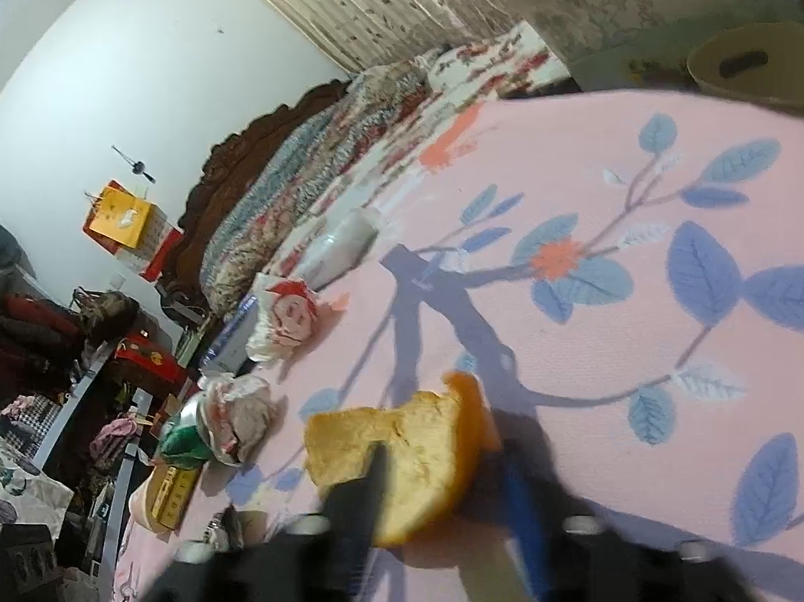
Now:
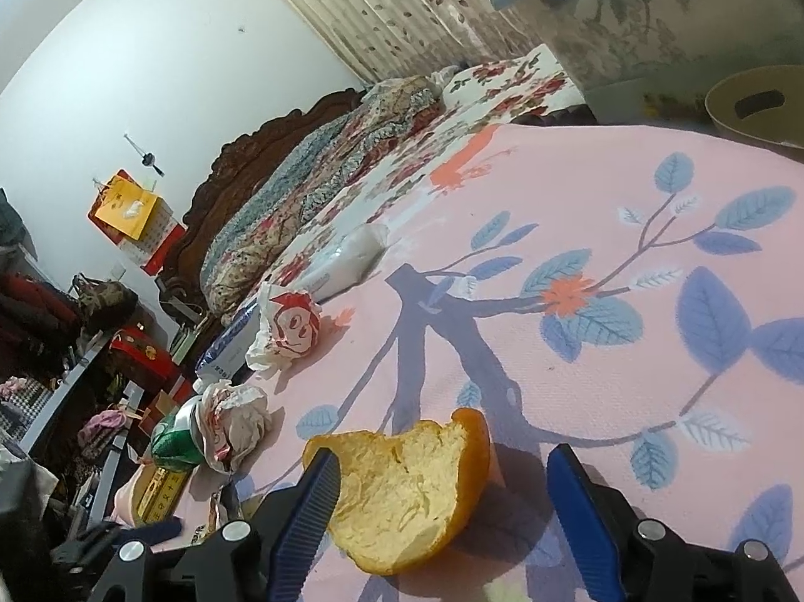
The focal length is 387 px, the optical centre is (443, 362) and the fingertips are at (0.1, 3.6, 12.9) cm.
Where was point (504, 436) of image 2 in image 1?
[501, 401]
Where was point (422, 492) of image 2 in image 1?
[422, 463]
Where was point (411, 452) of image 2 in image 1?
[410, 424]
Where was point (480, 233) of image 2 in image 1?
[469, 207]
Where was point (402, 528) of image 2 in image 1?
[404, 500]
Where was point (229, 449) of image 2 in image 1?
[235, 441]
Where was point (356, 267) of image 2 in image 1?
[350, 252]
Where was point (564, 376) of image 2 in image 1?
[557, 338]
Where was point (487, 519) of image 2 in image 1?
[487, 484]
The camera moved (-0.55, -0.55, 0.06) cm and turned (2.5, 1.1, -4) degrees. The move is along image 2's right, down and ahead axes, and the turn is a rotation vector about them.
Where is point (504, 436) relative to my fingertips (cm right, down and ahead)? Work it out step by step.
Match in image 1: (501, 401)
Lens distortion: small
Corrected for the turn = (501, 401) rotated by (-2.5, -1.1, 4) degrees = (490, 422)
Disparity in x = 490 - 504 = -14 px
Pixels from centre = 490 - 443 = 47 px
Depth = (focal length * move right - pixels from centre * move ahead) / disparity = (387 * (-0.55) - 47 * 0.06) / (-14) = (-212.85 - 2.82) / (-14) = -215.67 / (-14) = 15.4 cm
Right of the camera = (x - centre x) * depth / focal length = (504 - 443) * 15.4 / 387 = 2.4 cm
Down from the camera = (y - centre y) * depth / focal length = (436 - 362) * 15.4 / 387 = 2.9 cm
Offset = (right, down, depth) - fingertips = (2.4, 2.9, 15.4) - (0.1, 3.6, 12.9) = (2.3, -0.7, 2.5) cm
Between the fingers? no
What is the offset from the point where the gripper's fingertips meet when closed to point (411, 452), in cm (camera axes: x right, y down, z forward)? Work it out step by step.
Match in image 1: (410, 424)
Lens distortion: too large to triangulate
Depth: about 13.6 cm
Right of the camera = (x - centre x) * depth / focal length = (411 - 443) * 13.6 / 387 = -1.1 cm
Down from the camera = (y - centre y) * depth / focal length = (452 - 362) * 13.6 / 387 = 3.2 cm
Offset = (right, down, depth) - fingertips = (-1.1, 3.2, 13.6) - (0.1, 3.6, 12.9) = (-1.2, -0.4, 0.7) cm
Between the fingers? maybe
